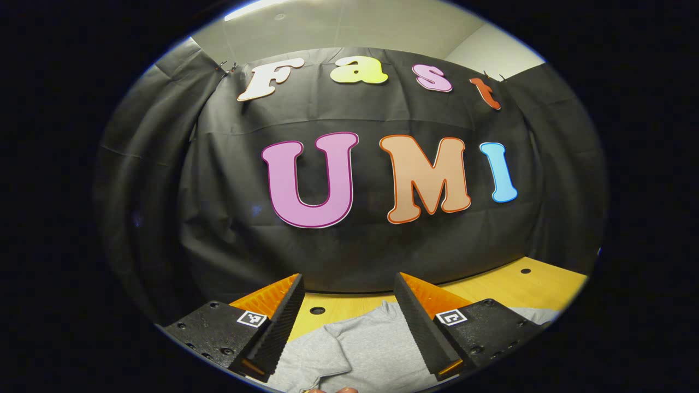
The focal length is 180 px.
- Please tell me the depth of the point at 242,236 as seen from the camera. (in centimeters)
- Seen from the camera, the point at 242,236 lies at a depth of 52.0 cm.
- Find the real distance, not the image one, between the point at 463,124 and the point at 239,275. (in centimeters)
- As the crow flies, the point at 463,124 to the point at 239,275 is 108.3 cm.
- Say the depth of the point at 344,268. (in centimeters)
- Measured from the camera, the point at 344,268 is 53.2 cm away.
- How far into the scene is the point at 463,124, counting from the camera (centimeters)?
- The point at 463,124 appears at a camera distance of 52.6 cm.
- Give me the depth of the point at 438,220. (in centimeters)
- From the look of it, the point at 438,220 is 51.8 cm from the camera.
